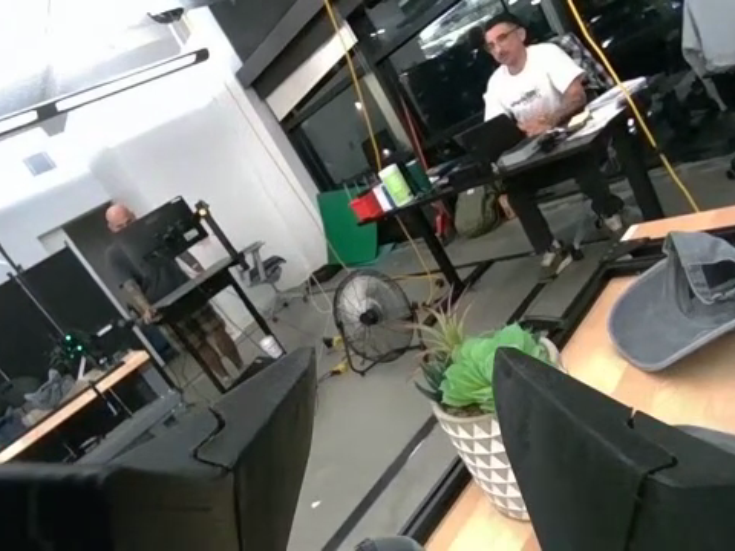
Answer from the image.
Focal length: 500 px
[request] Let me know the depth of the white diamond-patterned pot seen at (484, 450). Answer in a sentence.
[reply] Relative to the camera, the white diamond-patterned pot seen at (484, 450) sits at a depth of 0.45 metres.
[request] How much extra depth does the spot at (342, 152) have over the spot at (692, 117)? Answer in a sentence.
[reply] Along the optical axis, the spot at (342, 152) is offset behind the spot at (692, 117) by 1.49 metres.
[request] How far away from the viewer does the spot at (264, 323) sit? Answer in a sentence.
[reply] The camera is separated from the spot at (264, 323) by 3.84 metres.
[request] Tell me the distance from the viewpoint to the spot at (160, 92). Tell me briefly.
[reply] The spot at (160, 92) is at a depth of 4.29 metres.
